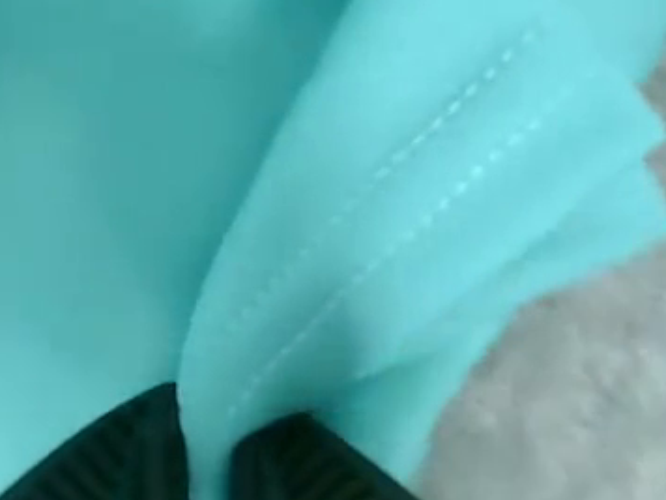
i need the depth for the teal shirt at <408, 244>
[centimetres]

approx. 10.9 cm

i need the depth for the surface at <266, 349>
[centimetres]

approx. 11.5 cm

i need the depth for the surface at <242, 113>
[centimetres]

approx. 12.0 cm

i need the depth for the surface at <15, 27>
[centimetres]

approx. 11.5 cm

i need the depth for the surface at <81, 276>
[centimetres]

approx. 12.7 cm

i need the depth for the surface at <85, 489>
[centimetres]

approx. 10.2 cm

